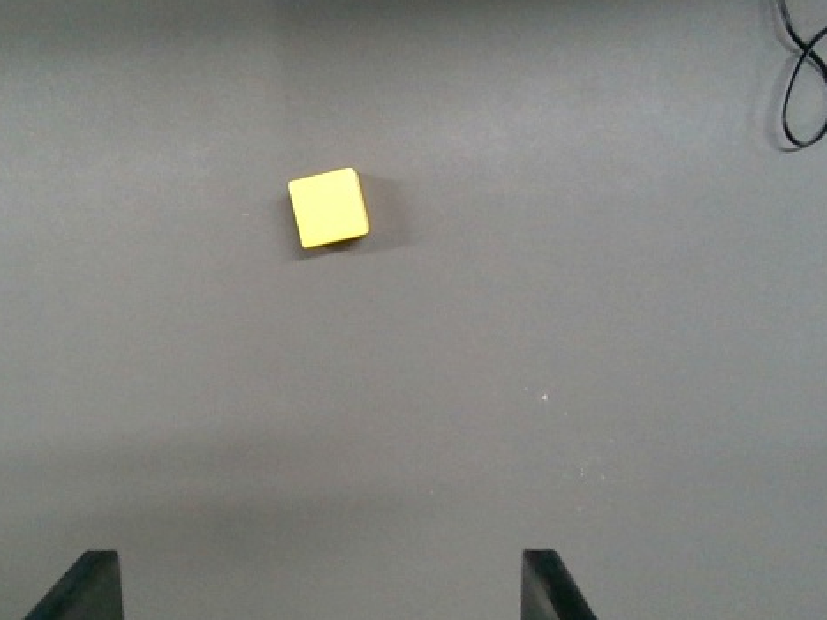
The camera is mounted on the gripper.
Question: Would you mind estimating how wide the block is?
Answer: 2.0 in

